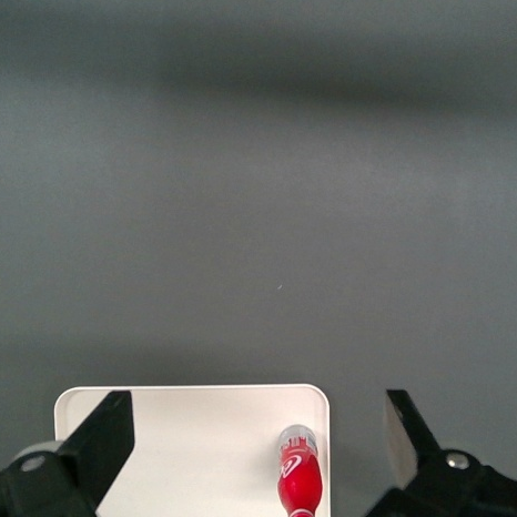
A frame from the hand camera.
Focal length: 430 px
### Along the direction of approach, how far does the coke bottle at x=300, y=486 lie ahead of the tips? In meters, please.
0.291 meters

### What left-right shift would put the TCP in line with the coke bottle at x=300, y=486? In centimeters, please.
2.9 centimeters right

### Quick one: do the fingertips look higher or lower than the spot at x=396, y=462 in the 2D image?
higher

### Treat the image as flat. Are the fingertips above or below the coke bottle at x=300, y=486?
above

